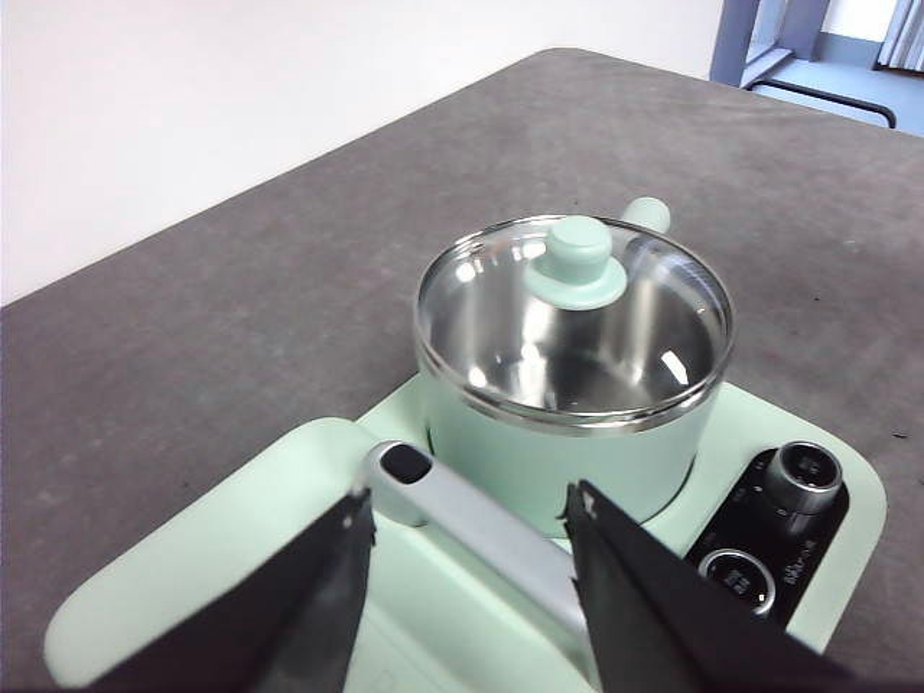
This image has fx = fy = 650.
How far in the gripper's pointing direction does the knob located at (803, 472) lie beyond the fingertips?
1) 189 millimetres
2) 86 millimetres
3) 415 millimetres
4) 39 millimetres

1)

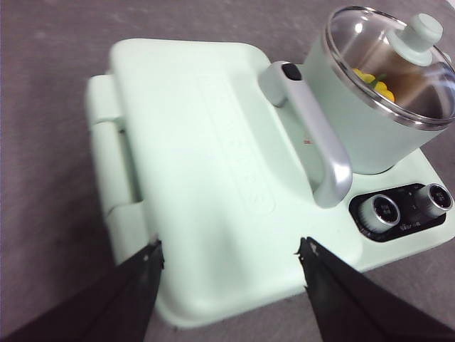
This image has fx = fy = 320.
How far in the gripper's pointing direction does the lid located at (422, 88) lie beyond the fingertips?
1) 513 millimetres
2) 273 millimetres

2)

